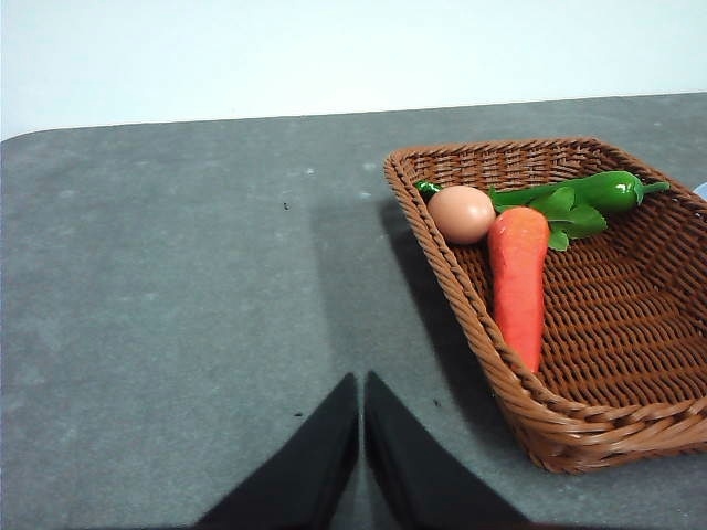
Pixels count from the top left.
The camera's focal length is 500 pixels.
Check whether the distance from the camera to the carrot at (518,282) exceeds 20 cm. Yes
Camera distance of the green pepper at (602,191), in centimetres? Around 36.2 cm.
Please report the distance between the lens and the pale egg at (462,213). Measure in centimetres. Roughly 36.1 cm from the viewpoint.
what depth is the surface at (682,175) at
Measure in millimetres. Roughly 529 mm.
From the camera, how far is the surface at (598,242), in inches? Roughly 15.1 in from the viewpoint.
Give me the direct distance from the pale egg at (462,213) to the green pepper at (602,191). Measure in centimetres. Around 10.2 cm.
